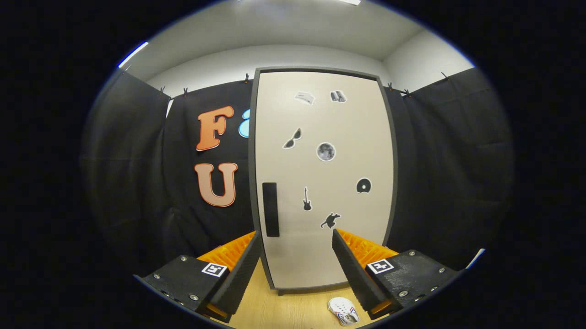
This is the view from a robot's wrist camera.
(1) Please report the distance between the lens and the point at (351, 129).
[A] 71 cm
[B] 155 cm
[C] 33 cm
Solution: C
(2) How far would I have to move to get from the point at (351, 129) to the closed shoe cabinet door seen at (322, 178) in a straight line?
[A] 28 cm
[B] 53 cm
[C] 15 cm
[D] 99 cm
Solution: C
(3) Which of the two, the closed shoe cabinet door seen at (322, 178) or the point at (219, 106), is further from the camera?
[A] the closed shoe cabinet door seen at (322, 178)
[B] the point at (219, 106)
Solution: B
